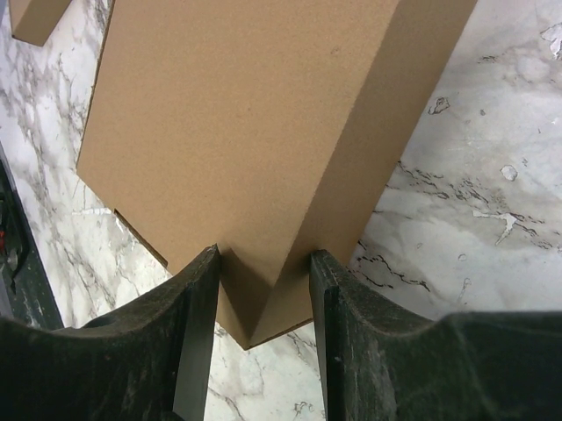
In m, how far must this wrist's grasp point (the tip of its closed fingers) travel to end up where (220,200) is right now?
0.031

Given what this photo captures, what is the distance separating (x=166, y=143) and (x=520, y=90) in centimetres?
16.0

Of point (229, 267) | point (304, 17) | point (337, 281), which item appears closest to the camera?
point (337, 281)

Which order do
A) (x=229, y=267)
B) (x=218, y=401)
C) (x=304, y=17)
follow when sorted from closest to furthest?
(x=304, y=17) → (x=229, y=267) → (x=218, y=401)

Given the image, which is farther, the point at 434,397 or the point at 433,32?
the point at 433,32

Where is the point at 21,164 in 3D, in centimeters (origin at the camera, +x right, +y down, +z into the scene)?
(-37.5, -6.8, 49.0)

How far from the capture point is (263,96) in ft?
0.450

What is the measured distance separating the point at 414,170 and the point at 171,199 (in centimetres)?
11.8

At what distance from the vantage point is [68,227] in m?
0.393

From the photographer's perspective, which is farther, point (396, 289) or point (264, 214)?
point (396, 289)

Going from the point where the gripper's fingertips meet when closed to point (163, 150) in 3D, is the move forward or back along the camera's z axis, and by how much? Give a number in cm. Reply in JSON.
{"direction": "forward", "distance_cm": 2.8}

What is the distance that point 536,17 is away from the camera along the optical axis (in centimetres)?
13.4

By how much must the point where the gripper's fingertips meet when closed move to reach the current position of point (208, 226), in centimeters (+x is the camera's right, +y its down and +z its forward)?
(-2.7, -1.2, 0.6)

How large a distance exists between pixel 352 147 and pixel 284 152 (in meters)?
0.025

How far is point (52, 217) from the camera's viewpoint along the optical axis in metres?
0.421

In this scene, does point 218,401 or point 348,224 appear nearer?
point 348,224

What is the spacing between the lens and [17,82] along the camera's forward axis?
50.2cm

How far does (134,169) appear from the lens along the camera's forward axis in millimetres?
194

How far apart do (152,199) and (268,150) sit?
0.265 feet

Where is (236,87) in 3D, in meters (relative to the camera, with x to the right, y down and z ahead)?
(-0.020, -0.053, 0.146)

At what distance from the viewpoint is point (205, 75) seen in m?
0.158

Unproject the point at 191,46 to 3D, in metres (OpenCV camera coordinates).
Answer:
(-0.044, -0.079, 0.164)

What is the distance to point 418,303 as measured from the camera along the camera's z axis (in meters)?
0.160

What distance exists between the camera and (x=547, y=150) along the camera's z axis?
13.1 centimetres

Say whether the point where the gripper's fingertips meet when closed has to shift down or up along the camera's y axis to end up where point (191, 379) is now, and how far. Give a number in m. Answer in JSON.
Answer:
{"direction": "down", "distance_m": 0.030}

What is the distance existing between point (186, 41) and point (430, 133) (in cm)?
12.4

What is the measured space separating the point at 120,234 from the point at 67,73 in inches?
8.64
